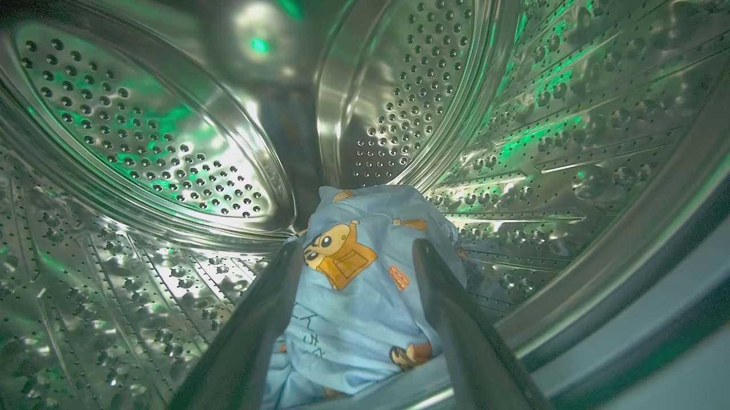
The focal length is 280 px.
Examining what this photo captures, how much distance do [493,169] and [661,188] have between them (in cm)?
20.7

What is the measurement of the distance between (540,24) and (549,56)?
33mm

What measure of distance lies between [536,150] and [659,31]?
4.67 inches

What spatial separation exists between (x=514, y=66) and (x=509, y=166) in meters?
0.105

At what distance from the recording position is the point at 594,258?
12.0 centimetres

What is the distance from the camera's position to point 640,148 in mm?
182

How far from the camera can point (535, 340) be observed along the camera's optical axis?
0.127 metres

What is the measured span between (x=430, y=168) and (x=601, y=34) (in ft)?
0.686

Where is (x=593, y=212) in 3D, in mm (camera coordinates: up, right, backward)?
(-12, 173, -206)

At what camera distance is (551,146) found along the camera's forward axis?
24.9 centimetres

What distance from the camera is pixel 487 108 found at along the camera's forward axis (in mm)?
320

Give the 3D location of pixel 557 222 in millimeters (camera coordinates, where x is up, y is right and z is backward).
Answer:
(-21, 161, -231)

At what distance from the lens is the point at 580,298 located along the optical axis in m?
0.118

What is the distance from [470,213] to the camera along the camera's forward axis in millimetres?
312

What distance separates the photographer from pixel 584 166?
0.220 m

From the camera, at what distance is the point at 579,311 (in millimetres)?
116

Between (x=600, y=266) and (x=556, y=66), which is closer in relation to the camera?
(x=600, y=266)

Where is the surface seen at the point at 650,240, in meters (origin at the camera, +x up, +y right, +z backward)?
(-0.016, 0.107, -0.100)

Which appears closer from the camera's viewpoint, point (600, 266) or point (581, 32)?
point (600, 266)

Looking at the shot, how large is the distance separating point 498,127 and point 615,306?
24.2 centimetres
